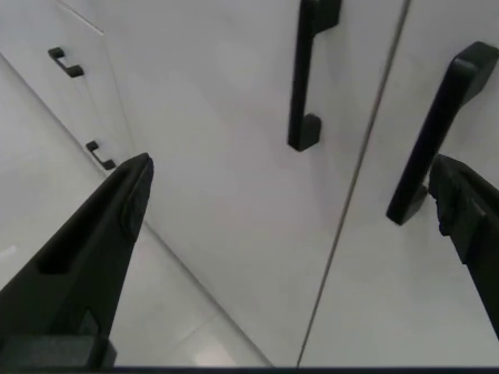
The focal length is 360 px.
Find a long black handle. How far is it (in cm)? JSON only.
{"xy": [471, 67], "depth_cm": 13.5}
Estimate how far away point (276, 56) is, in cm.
23.6
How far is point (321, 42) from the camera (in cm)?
20.4
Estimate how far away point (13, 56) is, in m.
1.077
